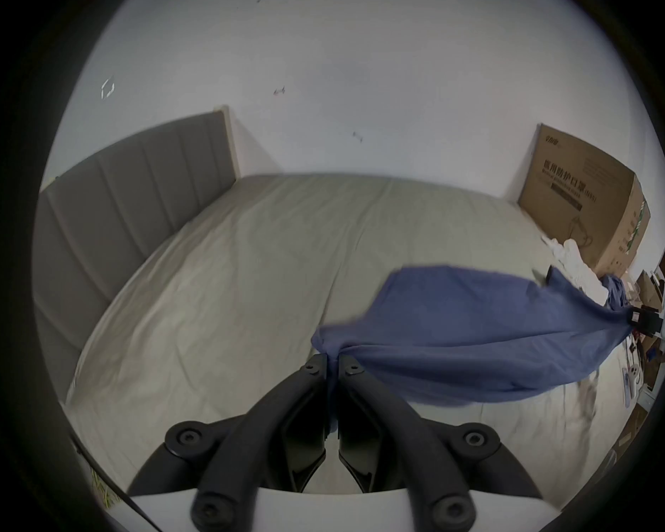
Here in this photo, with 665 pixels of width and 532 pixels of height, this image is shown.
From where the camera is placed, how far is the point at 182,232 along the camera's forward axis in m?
0.51

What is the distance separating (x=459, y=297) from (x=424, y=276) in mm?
78

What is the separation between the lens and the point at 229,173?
0.79 meters

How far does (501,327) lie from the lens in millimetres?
256

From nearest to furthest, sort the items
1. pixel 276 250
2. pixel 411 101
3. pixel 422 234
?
pixel 276 250
pixel 422 234
pixel 411 101

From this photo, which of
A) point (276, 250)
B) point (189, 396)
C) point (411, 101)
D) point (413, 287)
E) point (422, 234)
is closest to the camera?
point (189, 396)

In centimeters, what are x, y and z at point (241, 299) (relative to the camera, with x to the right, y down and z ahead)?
(-15.6, 5.8, 32.1)

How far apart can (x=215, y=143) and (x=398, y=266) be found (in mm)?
838

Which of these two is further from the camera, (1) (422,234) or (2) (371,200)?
(2) (371,200)

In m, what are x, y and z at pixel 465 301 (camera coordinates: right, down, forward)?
(0.238, 0.064, 0.305)

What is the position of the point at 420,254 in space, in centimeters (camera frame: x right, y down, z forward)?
(19.1, -2.5, 40.8)

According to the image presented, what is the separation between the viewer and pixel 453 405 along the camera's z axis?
7.23 inches

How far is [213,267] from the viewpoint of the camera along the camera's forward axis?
38.2 centimetres

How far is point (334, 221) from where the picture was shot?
1.667 feet

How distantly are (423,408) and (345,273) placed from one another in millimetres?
255

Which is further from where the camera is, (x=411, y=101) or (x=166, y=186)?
(x=411, y=101)

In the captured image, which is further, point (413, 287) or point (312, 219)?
point (312, 219)

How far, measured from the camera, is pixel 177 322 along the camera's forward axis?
0.28 metres

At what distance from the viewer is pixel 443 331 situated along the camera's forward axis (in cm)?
26.6

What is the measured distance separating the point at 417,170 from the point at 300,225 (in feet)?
2.12

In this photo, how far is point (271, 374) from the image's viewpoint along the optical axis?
0.23m

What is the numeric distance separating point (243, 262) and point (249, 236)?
0.327ft

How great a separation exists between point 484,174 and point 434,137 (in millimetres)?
319
